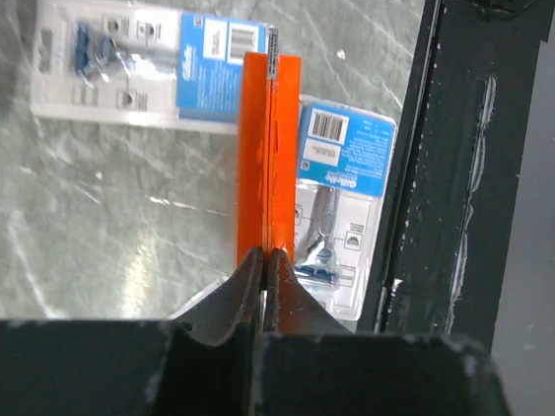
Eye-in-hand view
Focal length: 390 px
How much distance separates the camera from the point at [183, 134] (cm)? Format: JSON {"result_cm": 34.0}
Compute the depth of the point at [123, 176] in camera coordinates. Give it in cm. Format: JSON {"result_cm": 33.0}
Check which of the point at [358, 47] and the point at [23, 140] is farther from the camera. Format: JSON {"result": "point at [358, 47]"}
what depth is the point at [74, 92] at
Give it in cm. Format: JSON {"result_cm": 32.4}
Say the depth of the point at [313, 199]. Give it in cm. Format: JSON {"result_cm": 35.4}
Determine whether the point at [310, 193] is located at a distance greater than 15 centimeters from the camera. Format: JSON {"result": true}
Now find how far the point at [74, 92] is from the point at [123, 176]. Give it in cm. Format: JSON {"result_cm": 8.0}
